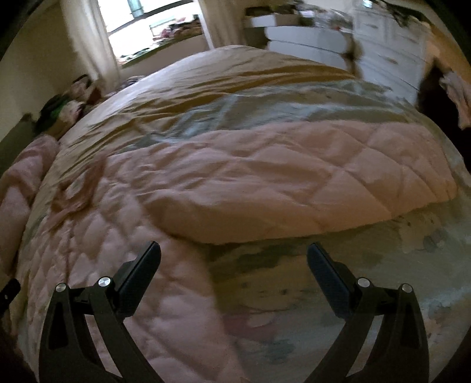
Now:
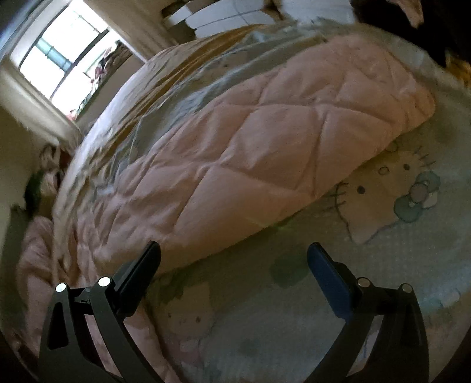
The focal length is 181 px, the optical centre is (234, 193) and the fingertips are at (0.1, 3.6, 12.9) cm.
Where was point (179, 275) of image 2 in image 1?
[277, 245]
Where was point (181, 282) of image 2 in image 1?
[278, 252]
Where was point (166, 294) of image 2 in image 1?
[249, 263]
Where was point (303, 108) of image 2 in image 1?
[396, 163]
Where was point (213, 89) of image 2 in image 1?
[321, 111]
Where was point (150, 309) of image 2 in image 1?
[217, 277]
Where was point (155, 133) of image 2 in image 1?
[250, 116]
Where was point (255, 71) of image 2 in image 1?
[358, 117]
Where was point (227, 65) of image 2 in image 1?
[329, 97]
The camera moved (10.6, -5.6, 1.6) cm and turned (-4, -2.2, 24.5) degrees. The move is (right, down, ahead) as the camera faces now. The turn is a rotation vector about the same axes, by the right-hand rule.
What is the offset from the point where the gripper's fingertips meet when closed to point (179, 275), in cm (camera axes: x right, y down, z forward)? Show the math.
In image 1: (277, 245)
Lens distortion: too large to triangulate
Depth by eye ≈ 14.3 cm
Right of the camera ≈ -4.9 cm
Down from the camera ≈ 7.2 cm
From the fingertips = (right, down, depth) - fingertips = (-4.9, 7.2, 14.3) - (0.1, 3.6, 12.9) = (-5.0, 3.6, 1.4) cm
Would the fingertips close on that exact spot? no
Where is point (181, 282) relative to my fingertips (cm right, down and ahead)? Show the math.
In image 1: (278, 252)
Lens distortion: too large to triangulate
Depth by eye ≈ 13.9 cm
Right of the camera ≈ -4.6 cm
Down from the camera ≈ 7.7 cm
From the fingertips = (right, down, depth) - fingertips = (-4.6, 7.7, 13.9) - (0.1, 3.6, 12.9) = (-4.7, 4.1, 1.0) cm
Would the fingertips close on that exact spot? no
